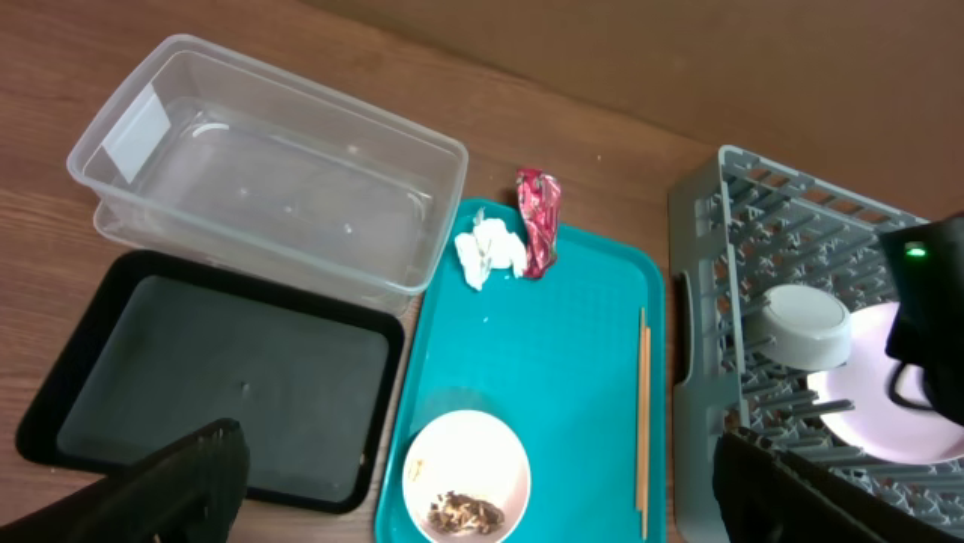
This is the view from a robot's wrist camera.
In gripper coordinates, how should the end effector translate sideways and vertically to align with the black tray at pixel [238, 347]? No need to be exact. Shift 0.24 metres left and 0.20 metres down.
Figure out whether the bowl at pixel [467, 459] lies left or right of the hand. Confirmed: left.
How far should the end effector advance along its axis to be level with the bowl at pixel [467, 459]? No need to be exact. 0.28 metres.
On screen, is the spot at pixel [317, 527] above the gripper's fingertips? No.
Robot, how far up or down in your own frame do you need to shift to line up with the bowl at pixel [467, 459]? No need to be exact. About 0.30 metres down.
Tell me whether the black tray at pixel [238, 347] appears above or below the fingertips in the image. The black tray at pixel [238, 347] appears above the fingertips in the image.
